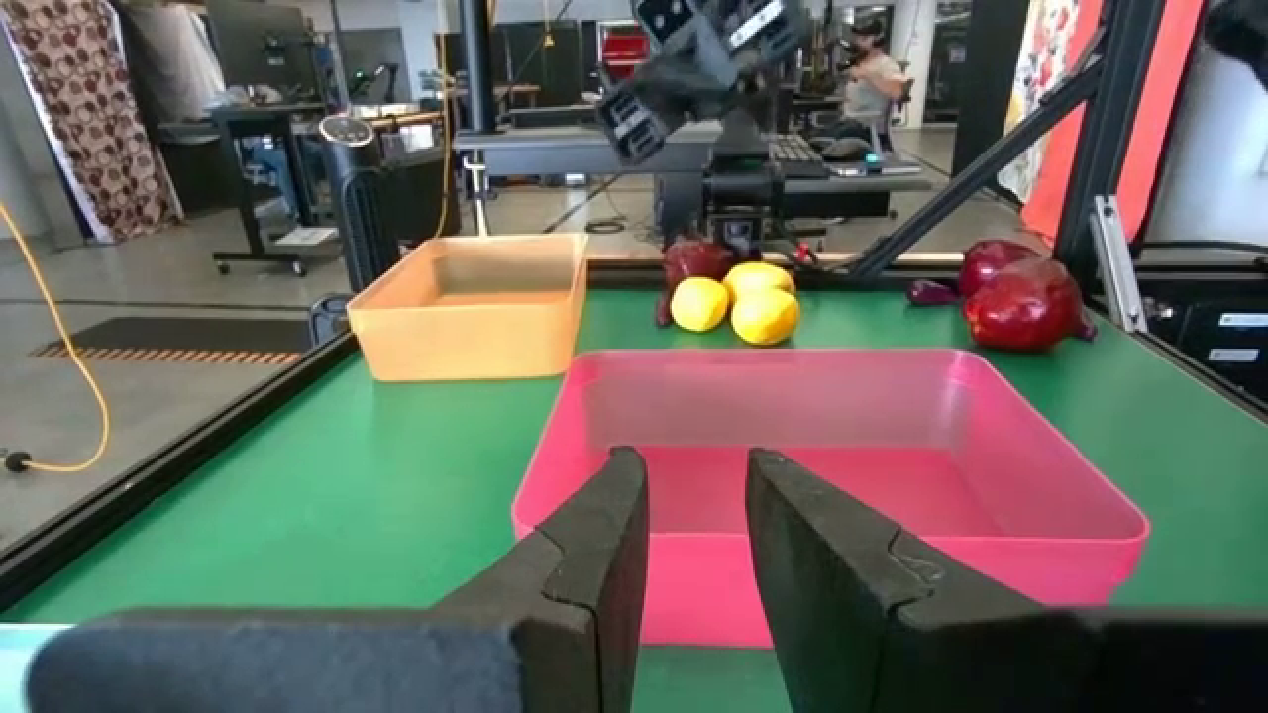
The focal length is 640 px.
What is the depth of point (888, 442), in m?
0.427
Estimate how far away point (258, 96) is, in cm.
405.1
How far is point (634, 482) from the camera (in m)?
0.090
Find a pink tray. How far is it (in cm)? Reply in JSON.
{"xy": [908, 424], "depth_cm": 42.1}
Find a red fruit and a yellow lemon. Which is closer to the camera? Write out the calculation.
Red fruit: at (1023, 313), depth: about 54.7 cm
Yellow lemon: at (698, 305), depth: about 62.0 cm
Compare the depths: 54.7 < 62.0
Closer to the camera: red fruit
